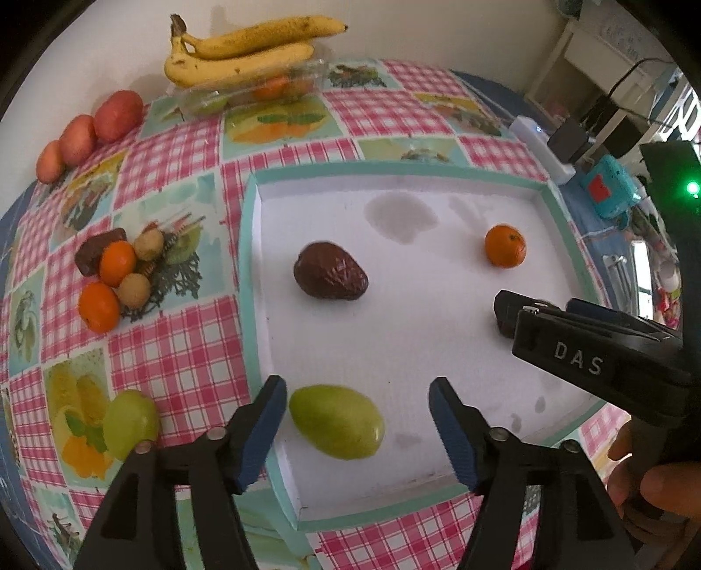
Q: Where the dark wrinkled fruit at (x=327, y=272) is the reference, is the orange at (x=504, y=244) right or left of it in the photo?
A: Right
Q: Going from the green fruit at (x=339, y=420) to the tray at (x=415, y=224), what are the camera-frame left/right, up/down and forward/back distances? Give it in centimetres.
A: Right 5.6 cm; up 12.4 cm; forward 7.6 cm
Q: Does the dark wrinkled fruit at (x=327, y=272) measure wider than 2.4 cm? Write 1 for yes and 0 for no.
A: 1
Q: can you tell me if the dark wrinkled fruit at (x=327, y=272) is down or up from the green fruit at (x=339, y=420) in the picture?
A: Up
